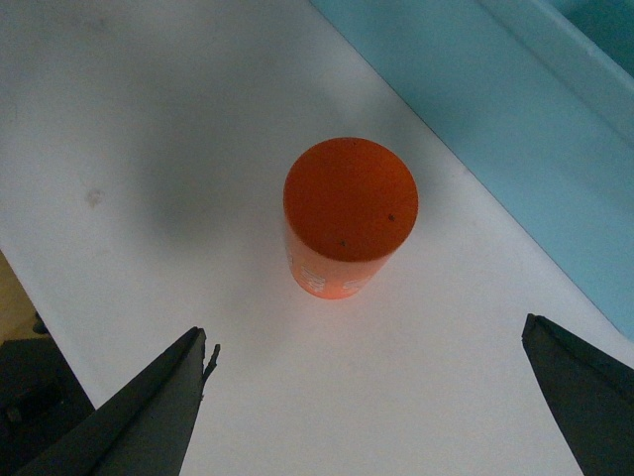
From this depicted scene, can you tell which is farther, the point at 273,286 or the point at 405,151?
the point at 405,151

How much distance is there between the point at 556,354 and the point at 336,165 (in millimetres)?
85

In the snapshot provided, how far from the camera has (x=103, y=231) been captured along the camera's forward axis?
201 millimetres

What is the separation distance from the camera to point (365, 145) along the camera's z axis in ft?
0.458

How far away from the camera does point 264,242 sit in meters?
0.206

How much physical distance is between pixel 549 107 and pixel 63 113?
0.241 metres

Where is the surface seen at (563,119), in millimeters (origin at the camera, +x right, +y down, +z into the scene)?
(93, -47, 148)

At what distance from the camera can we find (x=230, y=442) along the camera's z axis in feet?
0.592

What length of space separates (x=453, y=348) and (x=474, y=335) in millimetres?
13

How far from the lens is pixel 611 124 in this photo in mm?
133

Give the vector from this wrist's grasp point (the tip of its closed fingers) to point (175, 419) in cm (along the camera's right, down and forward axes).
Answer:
(-3.8, 1.5, -1.6)

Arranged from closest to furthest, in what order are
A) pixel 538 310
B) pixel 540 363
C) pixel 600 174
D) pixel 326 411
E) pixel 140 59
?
pixel 540 363 → pixel 600 174 → pixel 326 411 → pixel 538 310 → pixel 140 59

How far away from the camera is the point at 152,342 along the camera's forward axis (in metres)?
0.189

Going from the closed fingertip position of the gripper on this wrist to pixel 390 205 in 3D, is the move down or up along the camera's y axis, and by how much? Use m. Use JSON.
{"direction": "up", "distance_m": 0.035}

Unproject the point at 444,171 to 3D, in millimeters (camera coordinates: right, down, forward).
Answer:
(73, -41, 228)

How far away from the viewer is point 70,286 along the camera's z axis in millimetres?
194

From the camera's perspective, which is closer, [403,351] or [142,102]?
[403,351]

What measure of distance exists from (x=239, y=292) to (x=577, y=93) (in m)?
0.163

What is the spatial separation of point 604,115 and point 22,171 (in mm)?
265

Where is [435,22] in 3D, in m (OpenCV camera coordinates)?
(0.052, -0.097, 0.172)

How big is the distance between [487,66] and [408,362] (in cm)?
13.9

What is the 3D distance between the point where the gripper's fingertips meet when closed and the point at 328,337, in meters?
0.100

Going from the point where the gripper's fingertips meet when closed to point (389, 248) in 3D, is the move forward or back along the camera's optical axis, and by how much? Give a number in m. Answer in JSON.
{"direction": "forward", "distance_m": 0.027}

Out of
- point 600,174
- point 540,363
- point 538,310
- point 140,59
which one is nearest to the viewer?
point 540,363

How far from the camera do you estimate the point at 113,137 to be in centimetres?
21.6

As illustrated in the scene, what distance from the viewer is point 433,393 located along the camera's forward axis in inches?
7.61

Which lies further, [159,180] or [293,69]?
[293,69]
